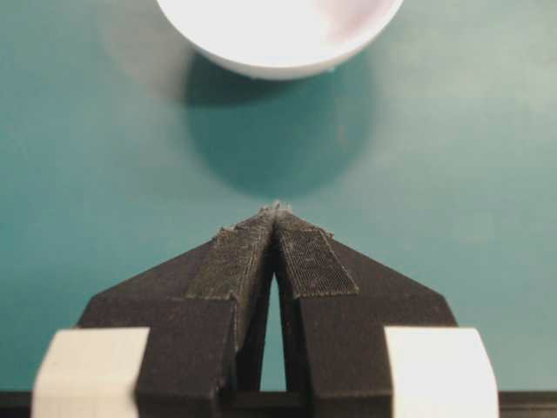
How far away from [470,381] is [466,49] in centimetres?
31.6

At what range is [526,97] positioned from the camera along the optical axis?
12.82 inches

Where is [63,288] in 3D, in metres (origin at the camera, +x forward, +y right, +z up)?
(0.275, -0.102, -0.042)

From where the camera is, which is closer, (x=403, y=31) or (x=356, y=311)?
(x=356, y=311)

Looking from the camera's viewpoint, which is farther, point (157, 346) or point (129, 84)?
point (129, 84)

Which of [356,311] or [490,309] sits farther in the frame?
[490,309]

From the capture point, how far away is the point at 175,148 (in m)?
0.31

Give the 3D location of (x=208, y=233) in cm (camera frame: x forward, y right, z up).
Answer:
(28.7, -3.1, -1.5)

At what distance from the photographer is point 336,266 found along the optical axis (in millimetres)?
97

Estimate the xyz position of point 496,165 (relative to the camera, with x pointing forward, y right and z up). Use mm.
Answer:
(304, 125, 22)

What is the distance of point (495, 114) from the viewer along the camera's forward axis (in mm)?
320

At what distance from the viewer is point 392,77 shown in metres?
0.34

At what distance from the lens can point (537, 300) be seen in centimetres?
26.7

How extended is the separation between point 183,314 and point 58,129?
0.27m

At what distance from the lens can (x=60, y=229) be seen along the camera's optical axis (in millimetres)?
290

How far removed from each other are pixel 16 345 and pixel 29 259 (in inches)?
1.73

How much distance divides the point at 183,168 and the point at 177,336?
23.7 centimetres

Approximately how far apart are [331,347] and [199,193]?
0.759 ft

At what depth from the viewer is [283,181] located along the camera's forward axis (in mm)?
301

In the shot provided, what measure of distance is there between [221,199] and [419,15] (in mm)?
183

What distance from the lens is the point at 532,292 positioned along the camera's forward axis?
269mm
